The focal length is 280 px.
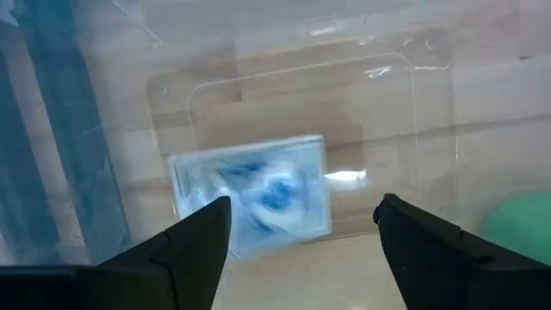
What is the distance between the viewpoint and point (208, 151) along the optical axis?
7.66 inches

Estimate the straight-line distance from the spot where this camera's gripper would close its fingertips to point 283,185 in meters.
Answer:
0.061

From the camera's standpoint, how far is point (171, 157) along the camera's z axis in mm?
197

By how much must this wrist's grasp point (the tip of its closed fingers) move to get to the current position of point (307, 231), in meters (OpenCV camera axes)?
(0.009, 0.028, 0.070)

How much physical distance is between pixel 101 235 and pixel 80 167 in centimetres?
5.4

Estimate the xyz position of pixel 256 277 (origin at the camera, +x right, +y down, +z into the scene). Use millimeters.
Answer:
(-16, 92, 213)

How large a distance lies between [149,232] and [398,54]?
21.6cm

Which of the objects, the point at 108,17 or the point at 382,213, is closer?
the point at 382,213

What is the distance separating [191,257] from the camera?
69 millimetres

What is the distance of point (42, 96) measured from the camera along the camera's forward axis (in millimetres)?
191

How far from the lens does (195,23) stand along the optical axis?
181mm

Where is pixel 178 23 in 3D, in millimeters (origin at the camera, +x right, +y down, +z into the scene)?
(-65, -87, 181)

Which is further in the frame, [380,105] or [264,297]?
[264,297]

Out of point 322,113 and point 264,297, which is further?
point 264,297

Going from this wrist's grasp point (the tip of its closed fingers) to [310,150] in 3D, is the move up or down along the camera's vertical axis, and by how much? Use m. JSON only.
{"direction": "up", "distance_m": 0.024}

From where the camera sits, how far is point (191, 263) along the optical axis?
0.069 metres

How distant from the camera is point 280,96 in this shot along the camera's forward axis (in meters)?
0.188

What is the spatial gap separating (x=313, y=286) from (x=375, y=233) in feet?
0.205

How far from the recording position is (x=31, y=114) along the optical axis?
19.3cm

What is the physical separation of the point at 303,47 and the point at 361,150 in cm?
7.9

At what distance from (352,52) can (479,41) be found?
0.082 metres

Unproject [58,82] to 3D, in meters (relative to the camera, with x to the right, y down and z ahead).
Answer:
(-0.150, -0.052, 0.189)

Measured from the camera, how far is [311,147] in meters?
0.179

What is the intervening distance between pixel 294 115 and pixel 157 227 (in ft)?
0.427

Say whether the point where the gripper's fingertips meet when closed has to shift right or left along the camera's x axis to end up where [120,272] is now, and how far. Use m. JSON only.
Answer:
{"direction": "left", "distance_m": 0.035}
